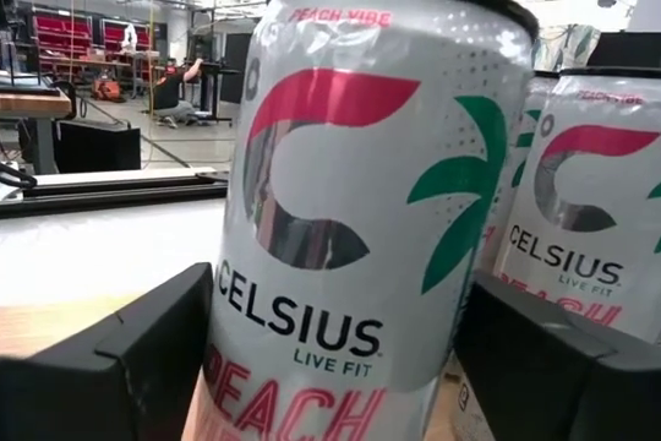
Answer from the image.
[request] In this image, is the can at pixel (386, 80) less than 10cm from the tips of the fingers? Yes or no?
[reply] yes
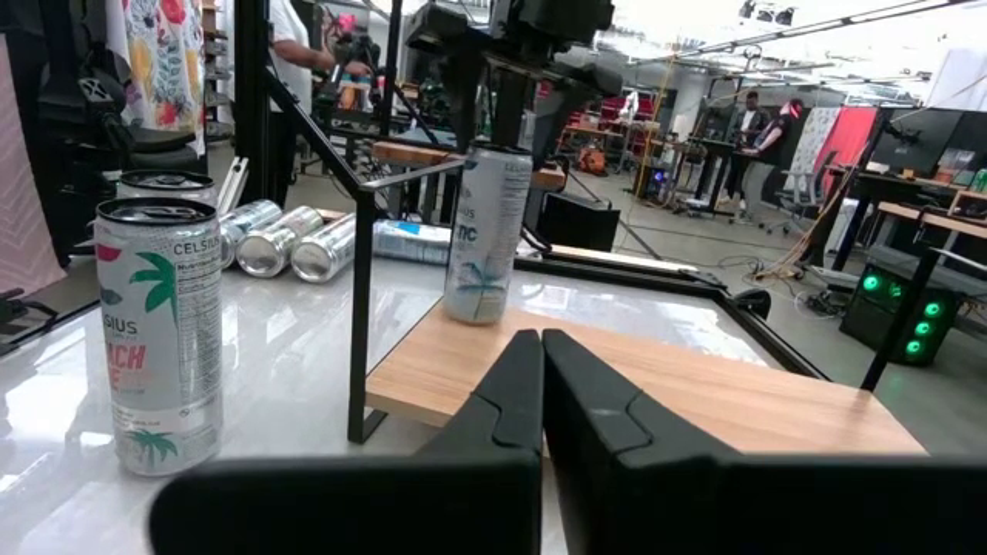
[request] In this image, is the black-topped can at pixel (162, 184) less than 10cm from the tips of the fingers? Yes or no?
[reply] no
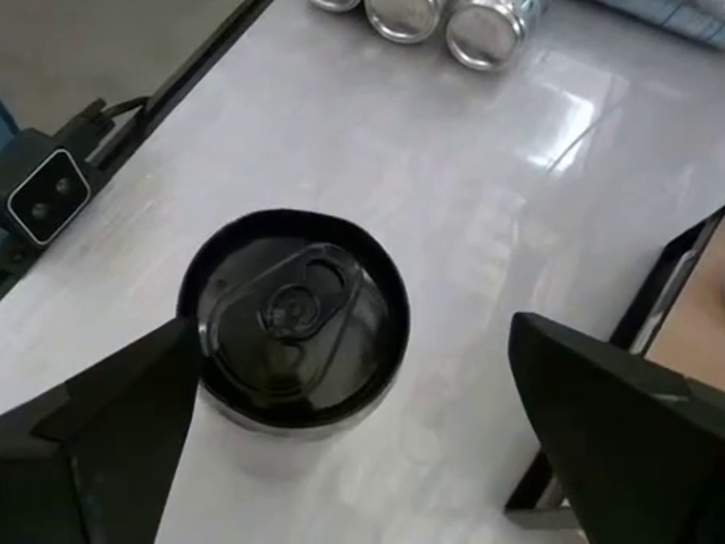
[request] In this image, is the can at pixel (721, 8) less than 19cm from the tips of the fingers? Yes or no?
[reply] no
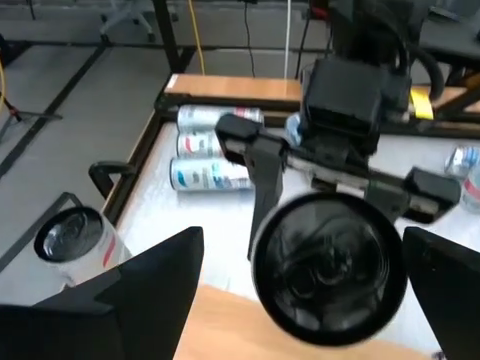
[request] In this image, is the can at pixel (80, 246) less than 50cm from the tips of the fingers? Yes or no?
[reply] yes
